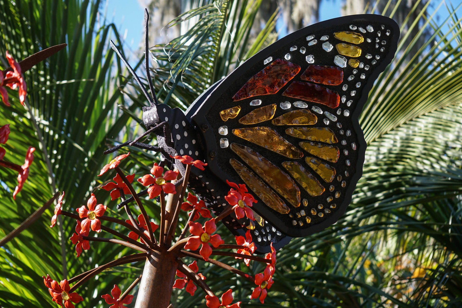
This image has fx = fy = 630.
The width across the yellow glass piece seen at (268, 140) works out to 0.1 meters.
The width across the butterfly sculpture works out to 1.4 meters.
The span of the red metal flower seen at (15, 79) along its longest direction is 0.2 meters.
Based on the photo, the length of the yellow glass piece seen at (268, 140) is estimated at 0.4 meters.
